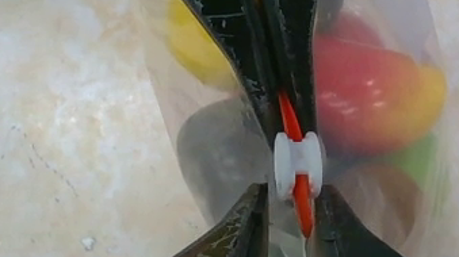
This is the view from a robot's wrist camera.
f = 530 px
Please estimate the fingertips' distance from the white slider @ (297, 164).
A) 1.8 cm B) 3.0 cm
A)
